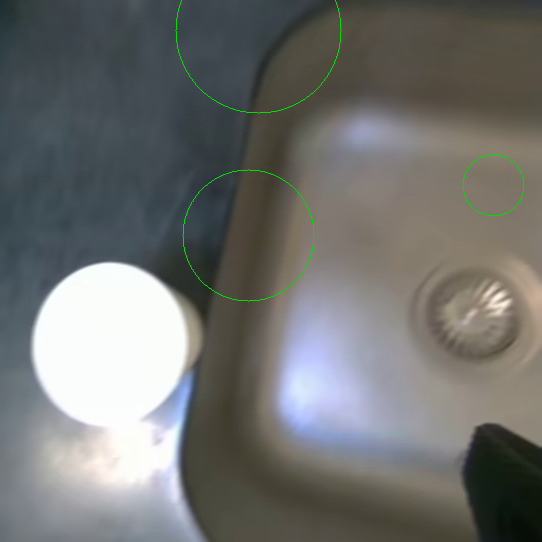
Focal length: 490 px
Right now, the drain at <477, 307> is 23.4 cm from the gripper tips.
